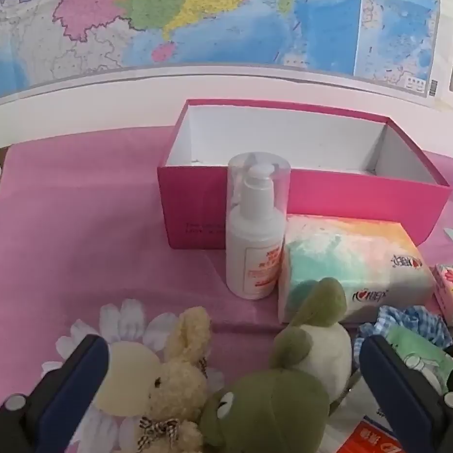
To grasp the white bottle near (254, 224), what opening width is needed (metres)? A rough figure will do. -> 0.04 m.
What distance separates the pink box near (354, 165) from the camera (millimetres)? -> 408 mm.
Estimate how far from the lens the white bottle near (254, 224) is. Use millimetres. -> 207 mm.
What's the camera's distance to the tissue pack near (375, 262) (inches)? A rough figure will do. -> 8 in.
